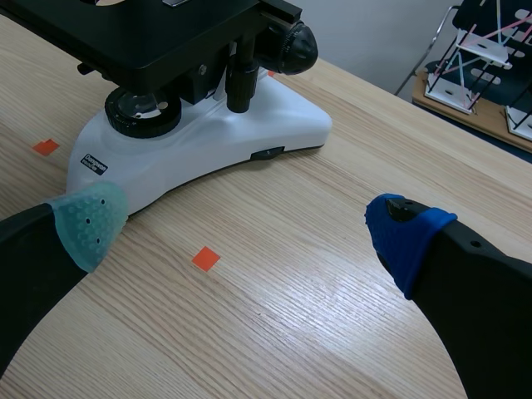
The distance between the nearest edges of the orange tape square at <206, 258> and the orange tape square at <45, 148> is 197 mm.
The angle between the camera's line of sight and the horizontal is 55 deg.
